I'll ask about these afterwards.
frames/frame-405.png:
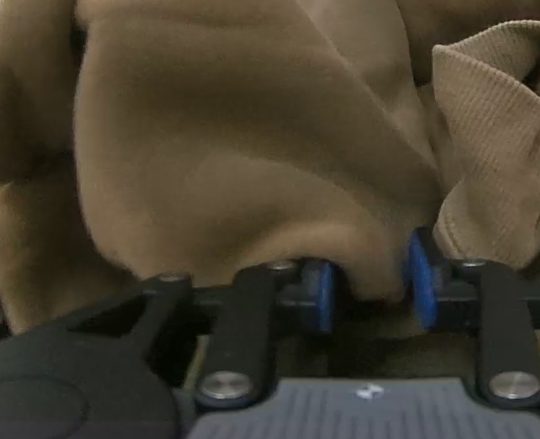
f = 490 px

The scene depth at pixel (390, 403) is 5.9 cm.
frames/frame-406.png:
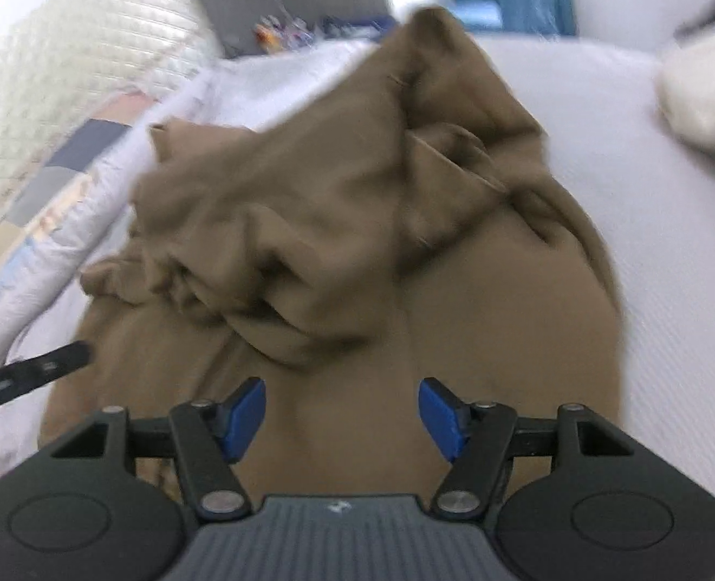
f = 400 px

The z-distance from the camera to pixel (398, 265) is 31.6 cm.
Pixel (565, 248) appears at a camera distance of 27.7 cm.
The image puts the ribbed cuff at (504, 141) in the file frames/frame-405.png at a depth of 12.0 cm.
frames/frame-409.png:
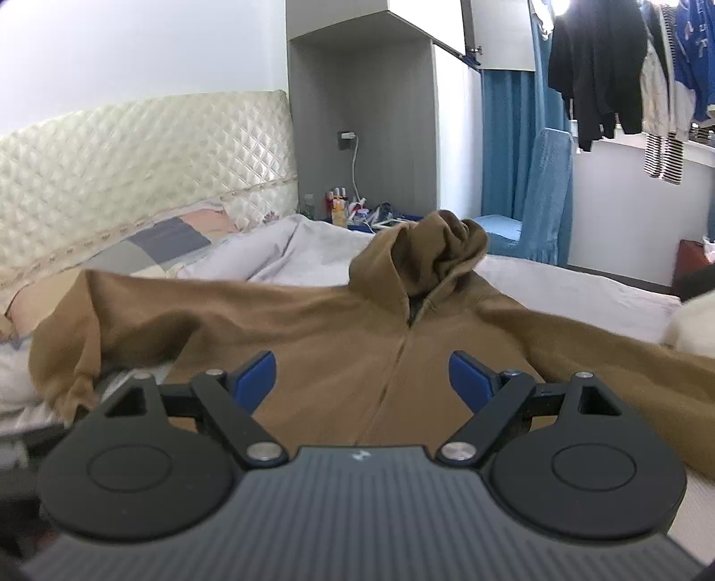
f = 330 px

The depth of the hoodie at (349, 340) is 50.5 cm.
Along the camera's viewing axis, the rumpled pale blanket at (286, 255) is 78.8 cm out.
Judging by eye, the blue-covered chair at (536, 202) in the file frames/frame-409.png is 132.2 cm from the camera.
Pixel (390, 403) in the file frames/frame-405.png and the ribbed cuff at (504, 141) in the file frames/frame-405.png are 8.9 cm apart.
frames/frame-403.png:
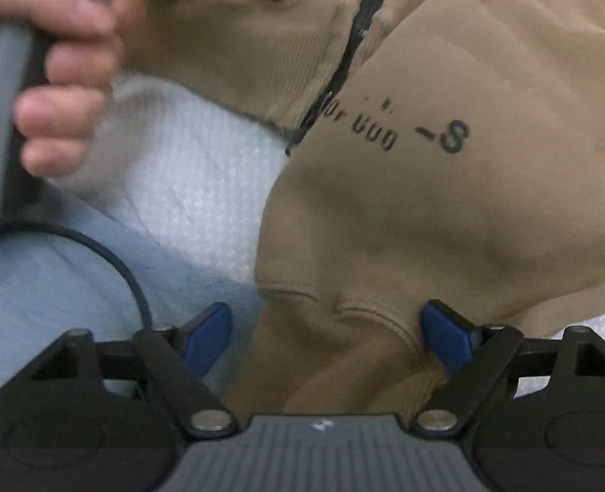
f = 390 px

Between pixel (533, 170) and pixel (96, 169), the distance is 21.6 cm.
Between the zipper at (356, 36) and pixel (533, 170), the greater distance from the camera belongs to the zipper at (356, 36).
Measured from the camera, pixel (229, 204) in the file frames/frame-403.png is 18.1 cm away.
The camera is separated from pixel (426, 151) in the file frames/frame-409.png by 138.7 cm.
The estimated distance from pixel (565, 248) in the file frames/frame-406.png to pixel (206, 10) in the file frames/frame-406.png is 135.8 cm.
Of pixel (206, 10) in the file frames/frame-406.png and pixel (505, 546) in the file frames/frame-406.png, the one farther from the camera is pixel (206, 10) in the file frames/frame-406.png.
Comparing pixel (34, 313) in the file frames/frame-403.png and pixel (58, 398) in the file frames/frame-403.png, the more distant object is pixel (34, 313) in the file frames/frame-403.png.
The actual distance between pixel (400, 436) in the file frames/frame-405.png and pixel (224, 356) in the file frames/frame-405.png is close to 2.8 cm.
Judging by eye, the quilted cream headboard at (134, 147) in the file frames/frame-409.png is 73.8 cm from the camera.
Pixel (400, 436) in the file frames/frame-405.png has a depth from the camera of 5.3 cm.
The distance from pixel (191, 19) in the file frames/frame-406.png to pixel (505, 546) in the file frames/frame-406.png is 141.9 cm.
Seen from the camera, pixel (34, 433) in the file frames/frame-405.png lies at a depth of 5.3 cm.
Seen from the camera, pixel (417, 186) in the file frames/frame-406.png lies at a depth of 30.7 cm.
